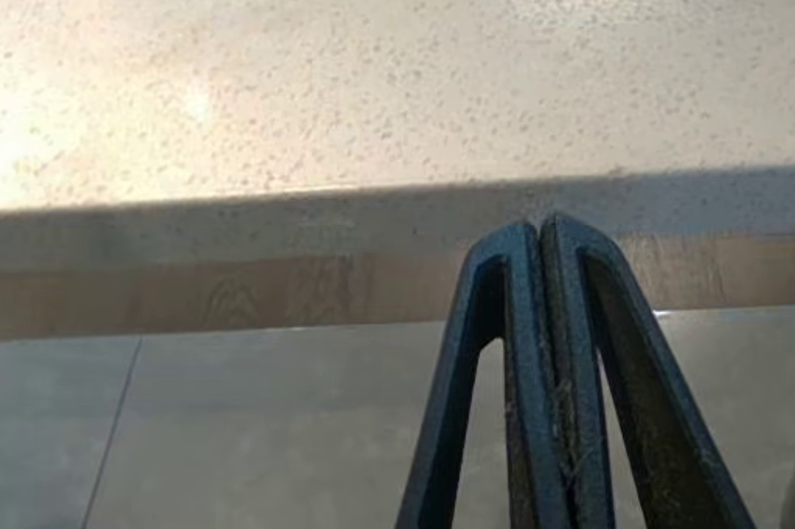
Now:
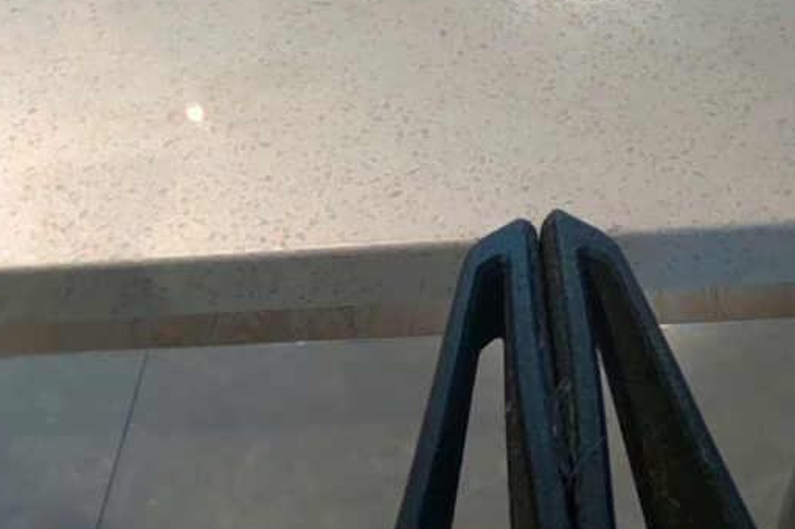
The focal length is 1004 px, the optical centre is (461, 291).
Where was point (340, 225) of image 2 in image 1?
[327, 167]
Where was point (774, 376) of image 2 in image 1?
[778, 363]
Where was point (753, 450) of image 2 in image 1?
[757, 440]
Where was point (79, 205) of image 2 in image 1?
[54, 148]
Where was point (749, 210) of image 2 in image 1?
[760, 150]
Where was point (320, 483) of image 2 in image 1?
[315, 468]
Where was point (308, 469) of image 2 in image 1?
[302, 454]
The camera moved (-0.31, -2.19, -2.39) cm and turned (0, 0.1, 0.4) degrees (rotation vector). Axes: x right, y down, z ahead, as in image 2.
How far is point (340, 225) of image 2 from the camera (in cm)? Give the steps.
Same point in image 1: (327, 167)
Lens distortion: small
With the camera's turn undone = (327, 167) rotated by (0, -0.1, -0.4) degrees = (324, 168)
Disparity in y = 168 − 225 = -57 px
Pixels from centre = 168 − 291 = -123 px
Depth = (focal length × move down − pixels from centre × move ahead) / disparity = (1004 × (-2.19) − (-123) × (-2.39)) / (-57) = (-2198.76 − 293.97) / (-57) = -2492.73 / (-57) = 43.7 cm
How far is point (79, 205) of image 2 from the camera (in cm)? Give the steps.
Same point in image 1: (54, 148)
Lens distortion: small
With the camera's turn undone = (54, 148) rotated by (0, -0.1, -0.4) degrees = (51, 151)
Disparity in y = 151 − 205 = -54 px
Pixels from centre = 151 − 291 = -140 px
Depth = (focal length × move down − pixels from centre × move ahead) / disparity = (1004 × (-2.19) − (-140) × (-2.39)) / (-54) = (-2198.76 − 334.6) / (-54) = -2533.36 / (-54) = 46.9 cm
